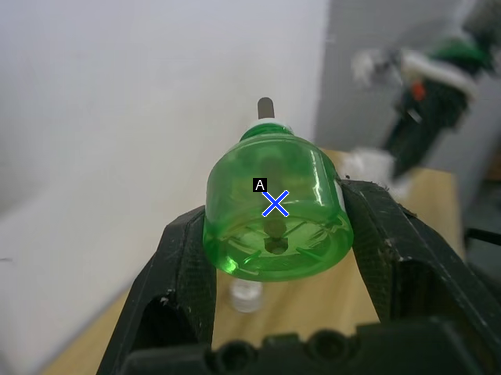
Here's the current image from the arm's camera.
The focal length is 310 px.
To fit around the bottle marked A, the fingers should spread 3.8 centimeters.
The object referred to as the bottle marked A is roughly 5.4 centimeters long.
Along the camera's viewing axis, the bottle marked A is 7.8 centimeters out.
